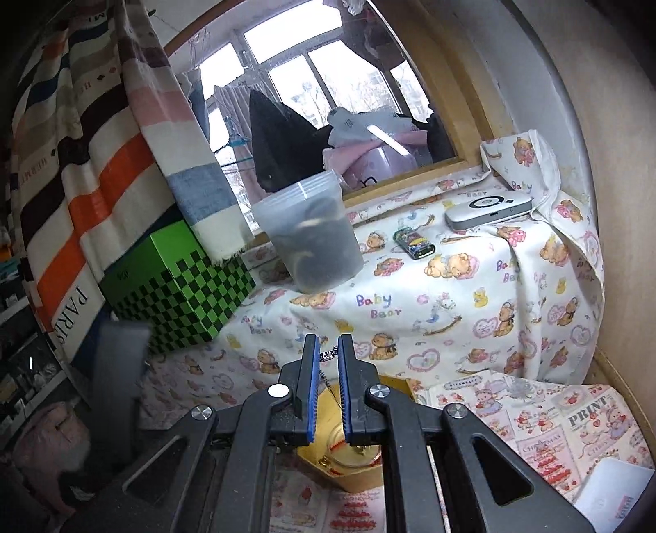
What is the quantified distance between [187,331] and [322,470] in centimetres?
20.1

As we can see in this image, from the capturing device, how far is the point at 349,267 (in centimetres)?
24.1

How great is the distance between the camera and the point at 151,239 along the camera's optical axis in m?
0.204

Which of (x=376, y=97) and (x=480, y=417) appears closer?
(x=480, y=417)

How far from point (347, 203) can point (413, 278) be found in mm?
177

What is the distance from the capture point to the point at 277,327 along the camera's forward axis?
0.817 ft

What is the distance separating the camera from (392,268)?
0.221 m

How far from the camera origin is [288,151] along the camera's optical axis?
19.87 inches

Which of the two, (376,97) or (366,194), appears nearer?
(366,194)

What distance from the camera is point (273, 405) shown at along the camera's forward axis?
70 mm

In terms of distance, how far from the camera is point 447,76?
240mm

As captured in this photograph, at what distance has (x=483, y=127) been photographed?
0.245 meters

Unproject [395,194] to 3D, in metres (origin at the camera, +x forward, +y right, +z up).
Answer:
(0.298, 0.085, 0.104)

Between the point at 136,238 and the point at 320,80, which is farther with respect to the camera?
the point at 320,80

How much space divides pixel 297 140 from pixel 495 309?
21.97 inches

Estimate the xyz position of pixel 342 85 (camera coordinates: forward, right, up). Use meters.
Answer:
(1.157, 0.084, 1.107)

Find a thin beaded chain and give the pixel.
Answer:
(328,355)

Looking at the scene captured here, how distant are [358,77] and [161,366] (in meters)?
1.587
